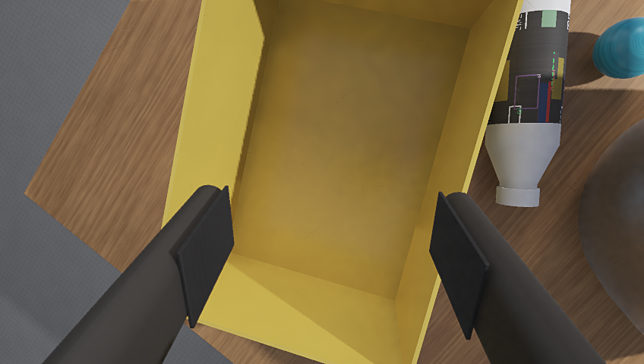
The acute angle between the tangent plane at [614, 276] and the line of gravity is 9 degrees.
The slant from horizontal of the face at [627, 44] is 35 degrees.
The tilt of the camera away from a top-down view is 10 degrees.
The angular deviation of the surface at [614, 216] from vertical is 9 degrees.
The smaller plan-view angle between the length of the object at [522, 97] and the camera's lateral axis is 89 degrees.
